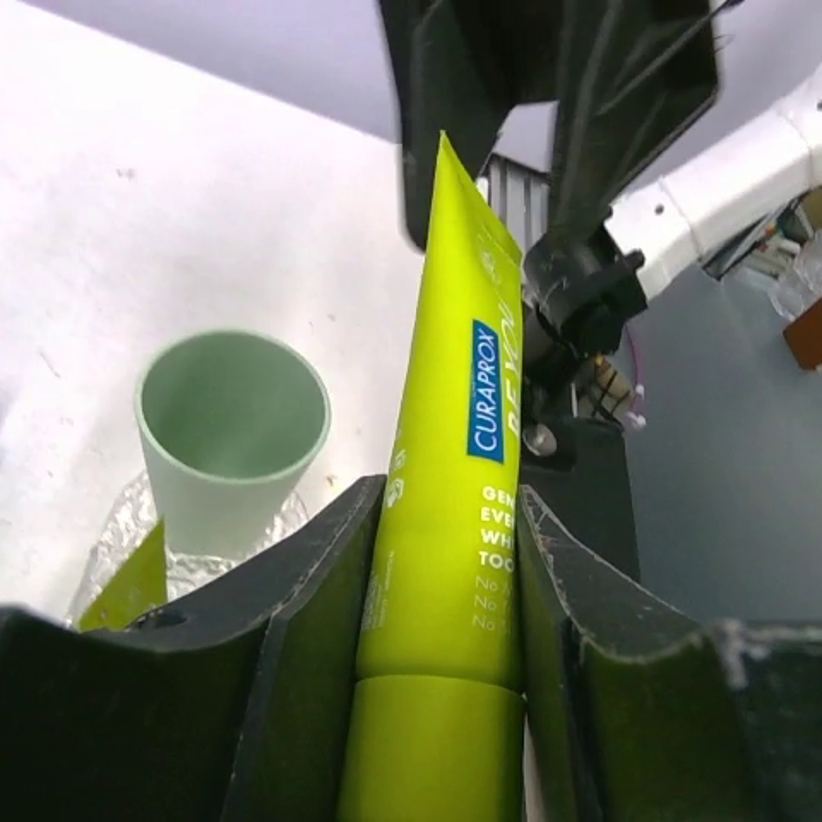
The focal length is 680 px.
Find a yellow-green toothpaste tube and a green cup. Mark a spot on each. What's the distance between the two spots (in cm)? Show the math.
Yellow-green toothpaste tube: pixel (430, 761), depth ≈ 6.1 cm
Green cup: pixel (233, 410), depth ≈ 37.1 cm
Gap across the image ≈ 13.1 cm
Depth gap = 37.1 − 6.1 = 31.0 cm
Distance = √(gap across the image² + depth gap²) = √(13.1² + 31.0²) = 33.7 cm
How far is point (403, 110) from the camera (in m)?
0.201
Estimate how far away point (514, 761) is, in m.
0.029
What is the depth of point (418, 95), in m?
0.197
